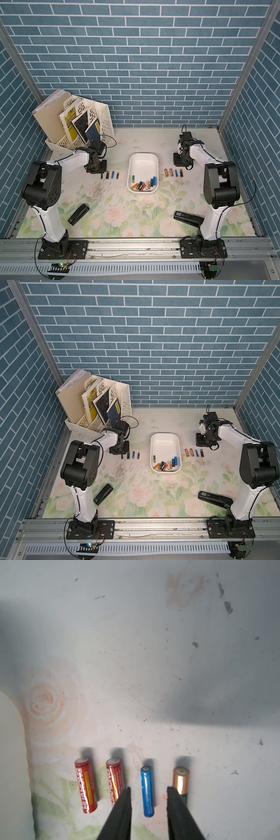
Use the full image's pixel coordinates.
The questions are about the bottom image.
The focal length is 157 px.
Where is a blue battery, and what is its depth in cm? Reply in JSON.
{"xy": [148, 793], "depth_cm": 14.1}
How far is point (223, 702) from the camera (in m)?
0.128
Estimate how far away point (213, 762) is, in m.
0.138
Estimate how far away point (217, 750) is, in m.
0.135
